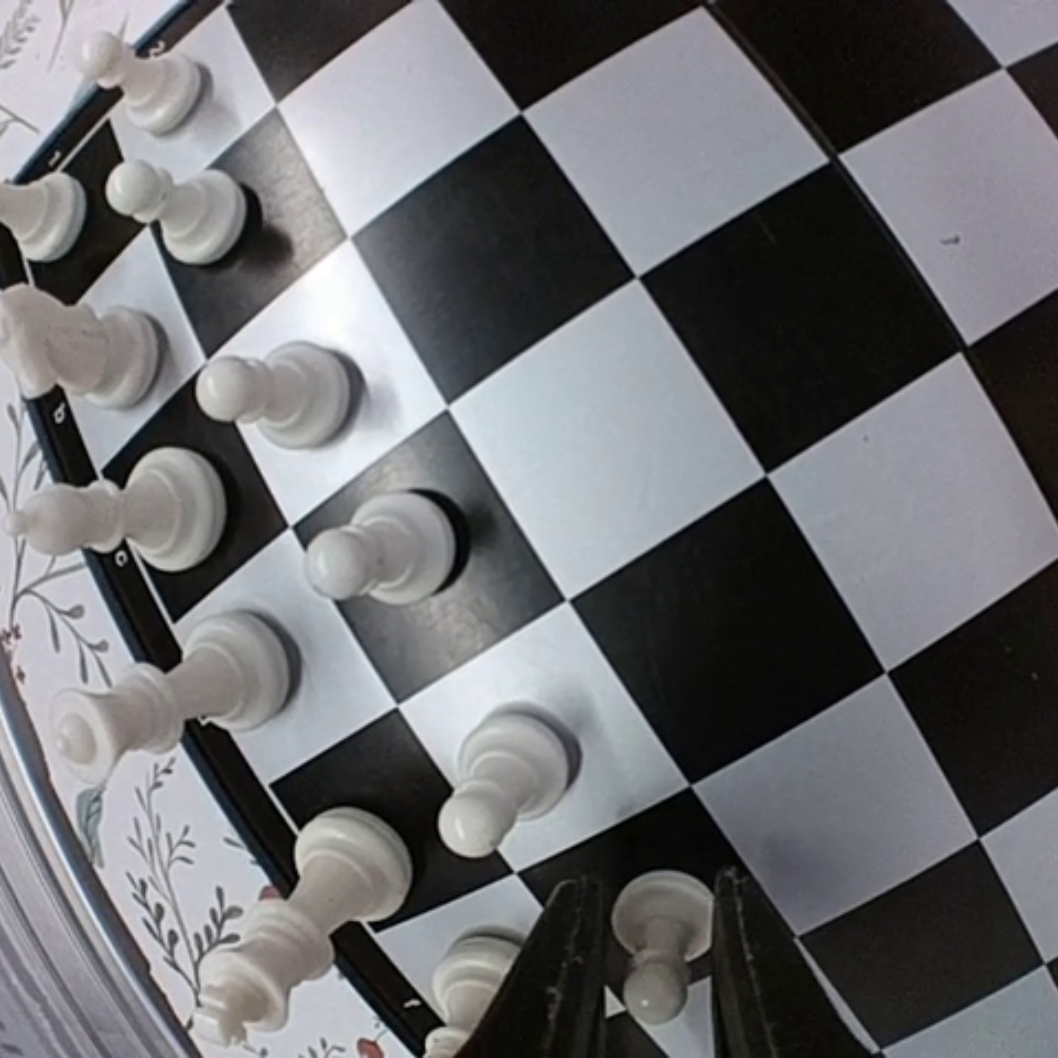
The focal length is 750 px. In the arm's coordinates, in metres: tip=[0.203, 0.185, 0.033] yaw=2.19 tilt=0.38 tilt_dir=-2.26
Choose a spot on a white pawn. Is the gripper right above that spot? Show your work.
White pawn: at (660, 948)
Going straight down, the gripper lands at: (659, 884)
Gap right in the picture ≈ 0.001 m
Gap up in the picture ≈ -0.006 m
Picture right, in the arm's axes = (cos(yaw), sin(yaw)) = (cos(2.19), sin(2.19)) = (-0.580, 0.814)
Picture up, in the arm's axes = (-sin(yaw), cos(yaw)) = (-0.814, -0.580)
Move = gap right × picture right + gap up × picture up = 0.001 × (-0.580, 0.814) + (-0.006) × (-0.814, -0.580) = (0.004, 0.004) m
Goal = tip + move = (0.203, 0.185) + (0.004, 0.004) = (0.207, 0.189) m
Length of the move = √(0.004² + 0.004²) = 0.006 m
Lined up (within 0.02 m)? 0.006 < 0.02, so yes
